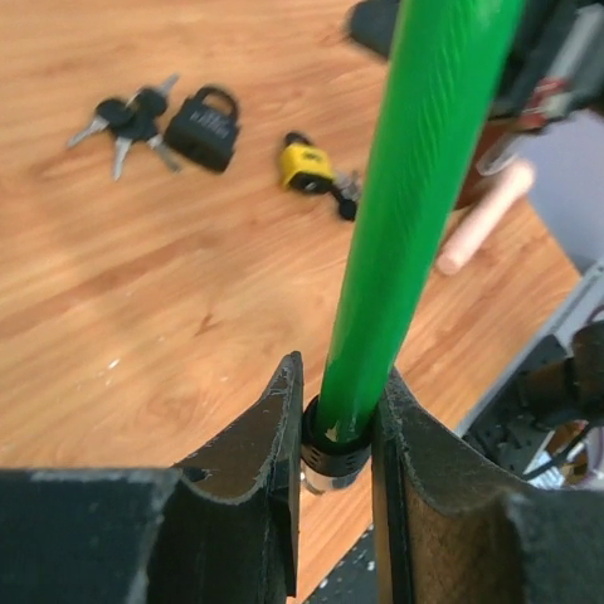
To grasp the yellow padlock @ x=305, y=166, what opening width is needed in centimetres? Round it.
5 centimetres
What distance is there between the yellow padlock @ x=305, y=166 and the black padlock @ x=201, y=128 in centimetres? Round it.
10 centimetres
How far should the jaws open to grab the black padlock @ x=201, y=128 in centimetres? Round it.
5 centimetres
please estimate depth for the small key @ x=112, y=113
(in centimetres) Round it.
43 centimetres
